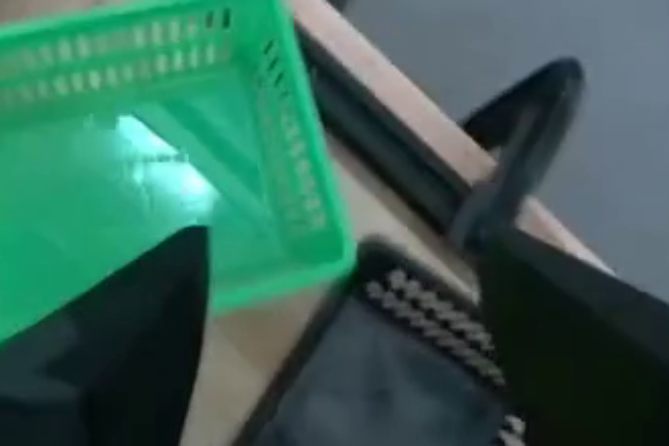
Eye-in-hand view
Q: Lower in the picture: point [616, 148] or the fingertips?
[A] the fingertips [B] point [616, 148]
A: A
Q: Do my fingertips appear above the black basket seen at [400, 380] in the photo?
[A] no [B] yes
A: B
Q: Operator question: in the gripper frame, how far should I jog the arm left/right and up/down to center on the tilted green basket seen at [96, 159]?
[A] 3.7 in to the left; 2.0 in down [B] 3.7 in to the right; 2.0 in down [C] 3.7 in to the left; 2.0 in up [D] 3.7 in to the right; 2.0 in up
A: A
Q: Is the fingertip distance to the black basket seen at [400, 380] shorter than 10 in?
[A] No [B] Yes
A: B
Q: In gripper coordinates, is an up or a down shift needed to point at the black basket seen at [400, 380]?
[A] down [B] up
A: A
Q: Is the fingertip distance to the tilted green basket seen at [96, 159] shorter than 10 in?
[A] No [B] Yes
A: B
